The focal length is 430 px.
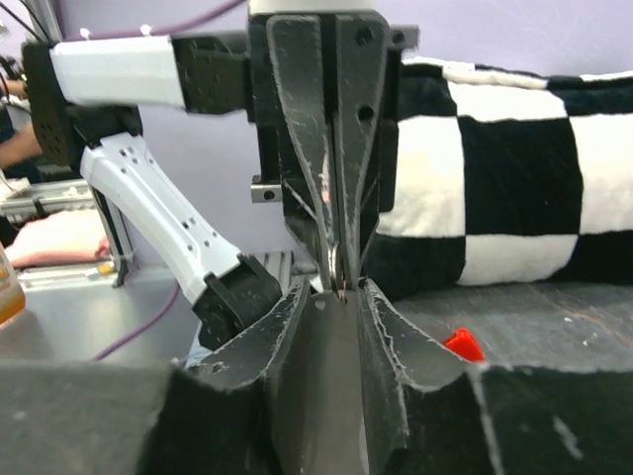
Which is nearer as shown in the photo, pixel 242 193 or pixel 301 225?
pixel 301 225

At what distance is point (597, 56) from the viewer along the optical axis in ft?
2.160

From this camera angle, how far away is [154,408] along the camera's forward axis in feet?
0.104

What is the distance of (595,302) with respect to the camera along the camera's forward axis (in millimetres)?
581

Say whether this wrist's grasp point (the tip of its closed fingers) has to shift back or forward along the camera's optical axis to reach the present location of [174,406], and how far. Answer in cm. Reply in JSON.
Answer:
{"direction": "back", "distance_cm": 11.8}

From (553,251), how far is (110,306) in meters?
0.665

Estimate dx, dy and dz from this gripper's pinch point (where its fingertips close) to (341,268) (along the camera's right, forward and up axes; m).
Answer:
(0.004, 0.019, 0.005)

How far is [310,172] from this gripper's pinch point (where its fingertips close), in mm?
55

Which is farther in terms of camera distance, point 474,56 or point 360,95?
point 474,56

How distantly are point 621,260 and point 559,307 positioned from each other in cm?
10.8

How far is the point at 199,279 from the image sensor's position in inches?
17.23

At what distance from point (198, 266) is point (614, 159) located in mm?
522

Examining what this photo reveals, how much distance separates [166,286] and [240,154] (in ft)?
0.833

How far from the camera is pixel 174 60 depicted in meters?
0.328

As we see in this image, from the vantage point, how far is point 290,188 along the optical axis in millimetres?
216

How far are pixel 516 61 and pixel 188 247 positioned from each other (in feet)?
1.896

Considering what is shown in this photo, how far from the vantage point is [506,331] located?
1.809 feet

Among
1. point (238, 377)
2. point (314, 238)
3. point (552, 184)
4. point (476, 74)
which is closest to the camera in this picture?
point (238, 377)

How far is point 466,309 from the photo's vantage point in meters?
0.600

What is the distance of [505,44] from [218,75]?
21.14 inches

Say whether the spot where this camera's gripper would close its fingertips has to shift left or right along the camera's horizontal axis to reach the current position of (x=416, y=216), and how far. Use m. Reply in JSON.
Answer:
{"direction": "right", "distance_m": 0.126}

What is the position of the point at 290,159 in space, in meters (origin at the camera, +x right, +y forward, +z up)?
(-0.012, 0.209, 0.038)

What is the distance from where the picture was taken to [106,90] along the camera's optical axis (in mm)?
399

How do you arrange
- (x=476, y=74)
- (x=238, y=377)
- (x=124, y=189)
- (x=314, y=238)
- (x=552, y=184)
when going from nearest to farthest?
(x=238, y=377)
(x=314, y=238)
(x=124, y=189)
(x=552, y=184)
(x=476, y=74)

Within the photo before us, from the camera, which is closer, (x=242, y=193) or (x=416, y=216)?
(x=416, y=216)

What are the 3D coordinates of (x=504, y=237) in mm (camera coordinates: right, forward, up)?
(246, 544, 1)

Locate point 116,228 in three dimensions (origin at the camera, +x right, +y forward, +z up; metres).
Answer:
(-0.343, 0.751, 0.016)
